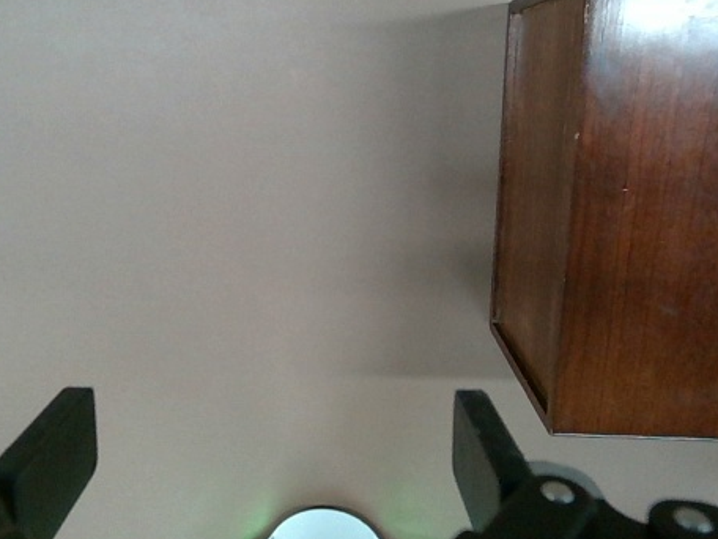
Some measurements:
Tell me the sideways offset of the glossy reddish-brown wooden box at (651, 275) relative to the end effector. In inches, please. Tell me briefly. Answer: 10.0 in right, approximately.
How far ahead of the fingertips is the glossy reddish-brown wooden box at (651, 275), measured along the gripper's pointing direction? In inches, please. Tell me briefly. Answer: Around 10.7 in to go.
